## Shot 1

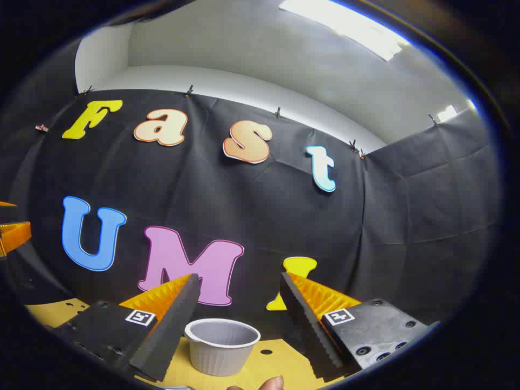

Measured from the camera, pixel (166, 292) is 3.3 inches away.
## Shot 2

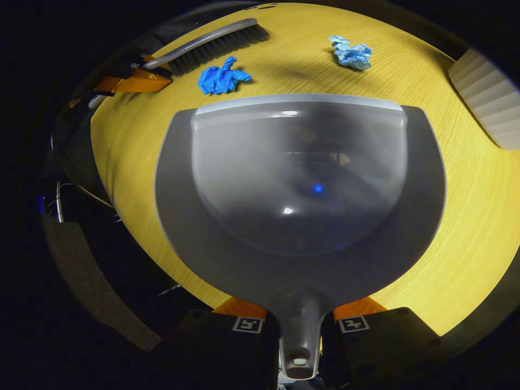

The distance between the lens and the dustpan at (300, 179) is 5.2 inches.
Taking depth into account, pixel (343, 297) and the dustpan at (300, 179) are 4.0 inches apart.
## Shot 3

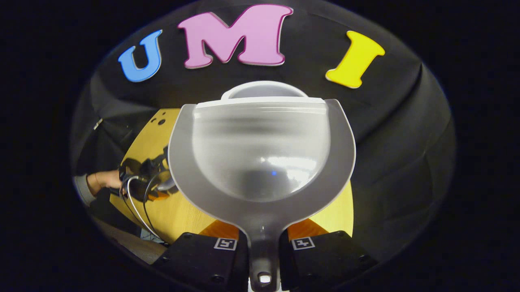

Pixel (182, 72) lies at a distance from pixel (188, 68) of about 1.3 inches.
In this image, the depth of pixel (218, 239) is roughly 2.4 inches.
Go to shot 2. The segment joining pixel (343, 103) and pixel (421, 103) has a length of 4.3 inches.
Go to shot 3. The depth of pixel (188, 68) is 13.1 inches.
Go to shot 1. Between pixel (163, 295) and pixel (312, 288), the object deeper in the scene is pixel (312, 288).
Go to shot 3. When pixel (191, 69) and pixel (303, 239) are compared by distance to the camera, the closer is pixel (303, 239).
